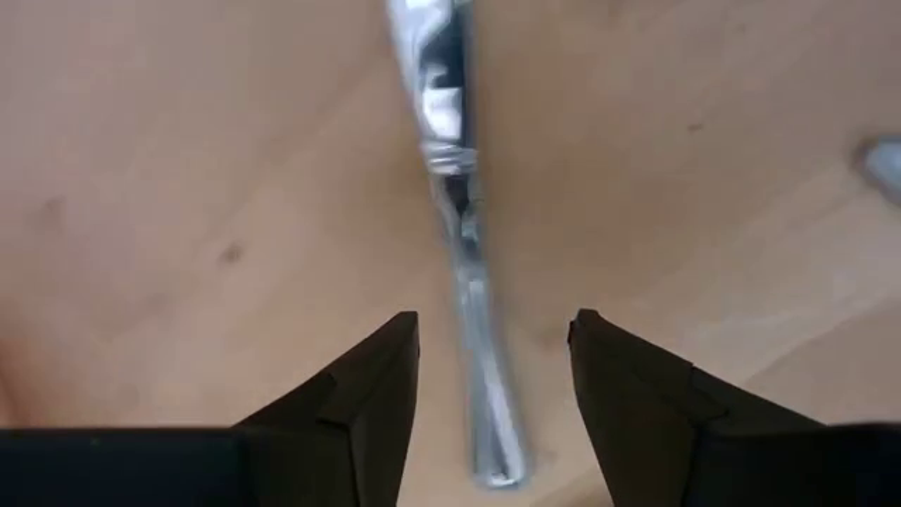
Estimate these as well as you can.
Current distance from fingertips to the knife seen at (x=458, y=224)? 1.3 in
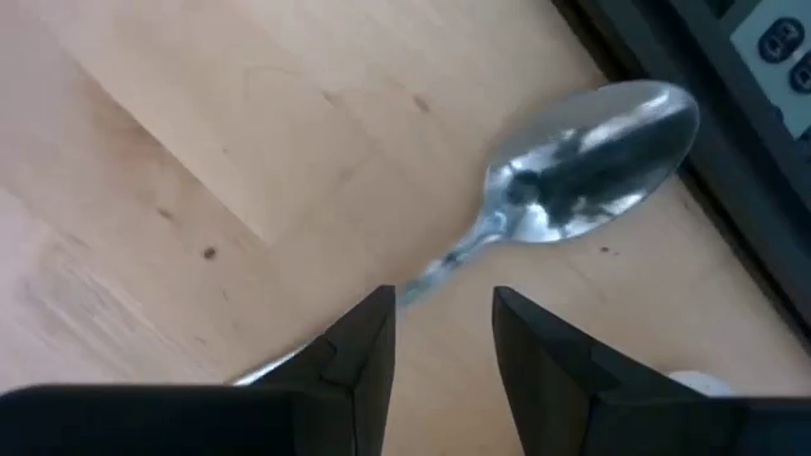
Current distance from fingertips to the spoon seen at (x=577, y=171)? 1.8 in
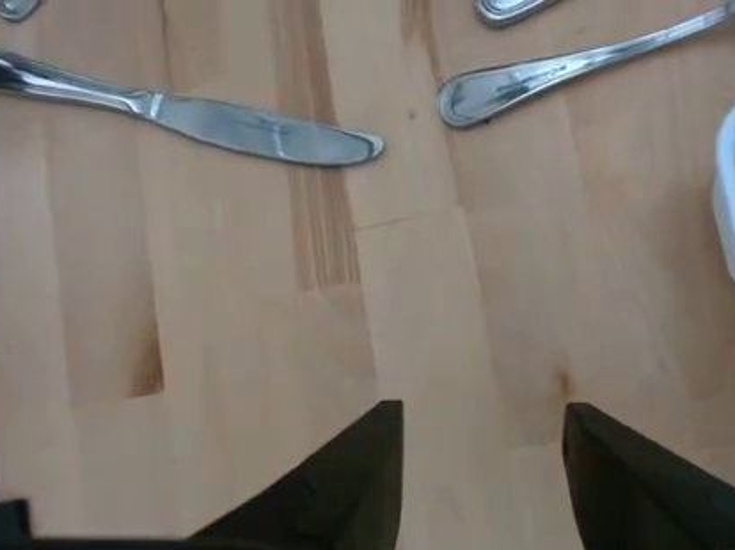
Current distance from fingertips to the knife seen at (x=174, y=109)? 8.7 in
